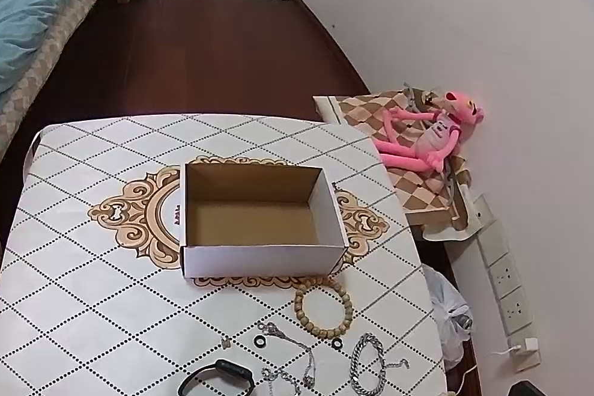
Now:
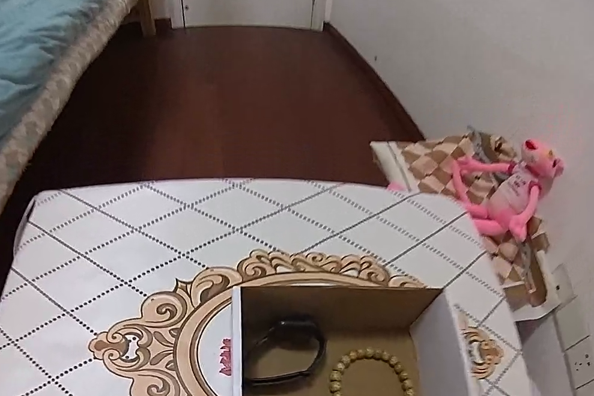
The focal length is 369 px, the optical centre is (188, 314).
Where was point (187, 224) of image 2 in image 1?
[154, 141]
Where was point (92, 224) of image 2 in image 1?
[87, 143]
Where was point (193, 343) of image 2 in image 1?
[157, 208]
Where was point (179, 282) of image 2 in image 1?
[148, 174]
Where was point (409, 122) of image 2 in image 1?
[361, 84]
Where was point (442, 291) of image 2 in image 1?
[322, 172]
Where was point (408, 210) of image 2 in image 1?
[318, 133]
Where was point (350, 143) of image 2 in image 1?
[299, 97]
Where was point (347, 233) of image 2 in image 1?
[266, 146]
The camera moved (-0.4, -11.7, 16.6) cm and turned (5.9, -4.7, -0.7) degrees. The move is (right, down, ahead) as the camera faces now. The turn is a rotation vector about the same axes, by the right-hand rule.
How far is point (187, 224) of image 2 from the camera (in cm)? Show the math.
Match in image 1: (154, 141)
Lens distortion: too large to triangulate
Depth by eye ≈ 38.5 cm
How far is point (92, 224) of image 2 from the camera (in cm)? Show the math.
Match in image 1: (87, 143)
Lens distortion: too large to triangulate
Depth by eye ≈ 39.7 cm
